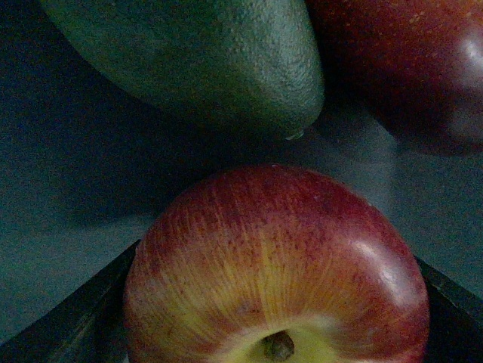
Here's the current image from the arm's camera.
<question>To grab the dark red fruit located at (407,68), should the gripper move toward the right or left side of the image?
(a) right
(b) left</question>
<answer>a</answer>
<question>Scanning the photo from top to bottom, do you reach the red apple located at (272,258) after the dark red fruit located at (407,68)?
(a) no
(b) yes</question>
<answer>b</answer>
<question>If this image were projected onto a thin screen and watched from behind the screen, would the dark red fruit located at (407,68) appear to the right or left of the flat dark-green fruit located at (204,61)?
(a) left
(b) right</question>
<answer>a</answer>
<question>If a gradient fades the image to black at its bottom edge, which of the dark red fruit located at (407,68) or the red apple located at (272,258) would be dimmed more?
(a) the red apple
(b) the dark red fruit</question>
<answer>a</answer>
